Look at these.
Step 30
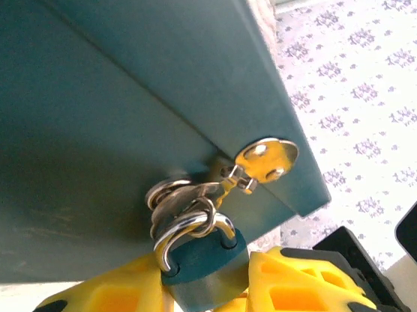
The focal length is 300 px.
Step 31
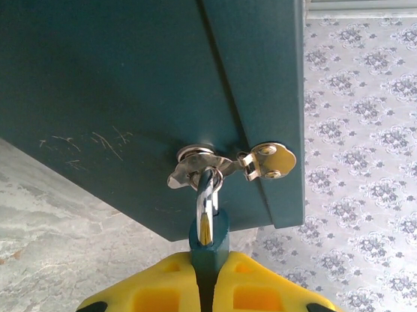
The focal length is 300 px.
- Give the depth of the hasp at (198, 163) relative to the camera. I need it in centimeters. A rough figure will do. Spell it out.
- nine centimetres
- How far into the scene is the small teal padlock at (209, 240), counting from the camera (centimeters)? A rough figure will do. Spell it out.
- eight centimetres
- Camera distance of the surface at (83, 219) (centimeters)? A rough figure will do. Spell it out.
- eighteen centimetres
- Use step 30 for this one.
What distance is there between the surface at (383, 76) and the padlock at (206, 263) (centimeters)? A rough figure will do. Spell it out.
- sixty-five centimetres
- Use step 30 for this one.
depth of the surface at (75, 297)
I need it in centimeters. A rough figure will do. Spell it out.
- six centimetres
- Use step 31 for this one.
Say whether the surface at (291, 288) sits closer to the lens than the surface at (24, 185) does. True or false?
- true
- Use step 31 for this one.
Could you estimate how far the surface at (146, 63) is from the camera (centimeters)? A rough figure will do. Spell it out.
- six centimetres
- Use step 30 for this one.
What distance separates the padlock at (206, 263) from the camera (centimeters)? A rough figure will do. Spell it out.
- eight centimetres
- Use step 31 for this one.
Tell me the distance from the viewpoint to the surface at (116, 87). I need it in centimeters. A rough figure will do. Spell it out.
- seven centimetres
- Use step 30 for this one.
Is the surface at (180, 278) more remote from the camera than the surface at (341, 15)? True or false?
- false
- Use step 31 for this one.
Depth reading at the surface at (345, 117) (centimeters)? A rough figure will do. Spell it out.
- sixty-eight centimetres
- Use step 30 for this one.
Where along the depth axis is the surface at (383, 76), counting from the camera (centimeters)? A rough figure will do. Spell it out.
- sixty centimetres
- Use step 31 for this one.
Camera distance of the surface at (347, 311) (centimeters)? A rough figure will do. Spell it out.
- sixty-one centimetres
